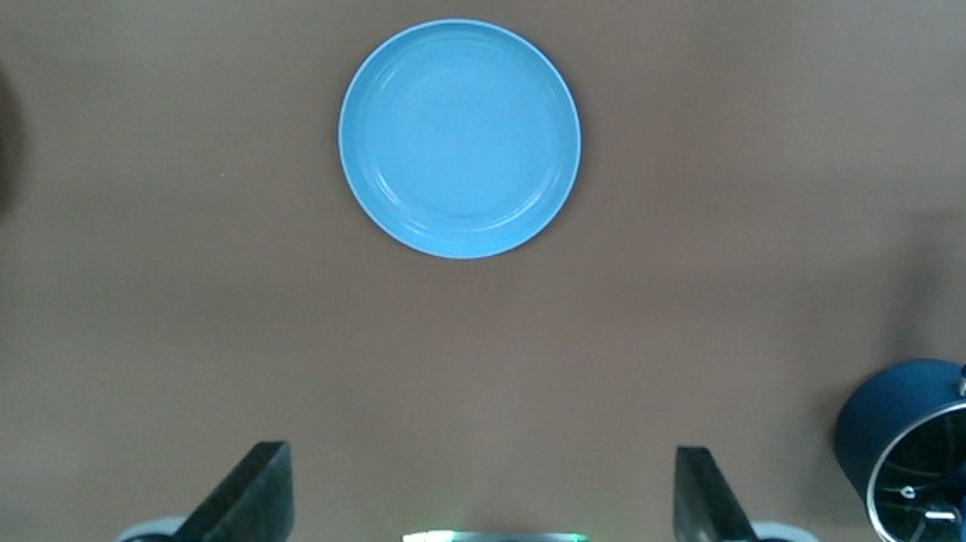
<question>What's the minimum gripper opening that fits around the blue plate near (458,137)? Tell me briefly.</question>
<answer>20.1 centimetres</answer>
